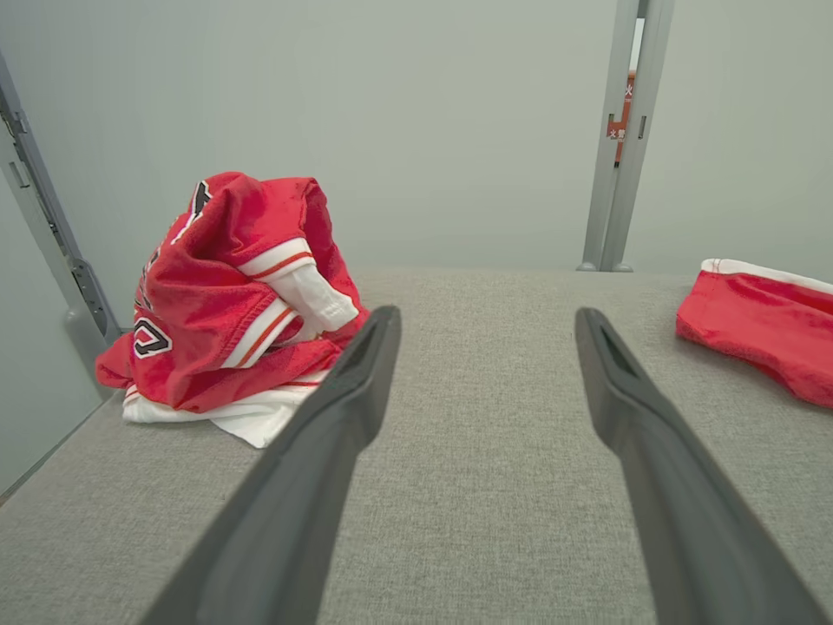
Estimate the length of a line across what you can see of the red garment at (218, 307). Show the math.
Real size ≈ 11.8 cm
Edges: (185, 213), (249, 395)
Size in pixels = √((249 − 185)² + (395 − 213)²) = 193 px
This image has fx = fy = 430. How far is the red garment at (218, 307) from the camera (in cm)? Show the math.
Depth = focal length × real size / size in pixels = 430 × 11.8 / 193 = 26.3 cm
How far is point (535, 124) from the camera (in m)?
0.682
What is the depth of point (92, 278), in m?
0.818
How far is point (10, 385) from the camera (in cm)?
52.6
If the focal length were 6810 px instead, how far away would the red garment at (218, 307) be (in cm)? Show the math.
Depth = focal length × real size / size in pixels = 6810 × 11.8 / 193 = 416.4 cm
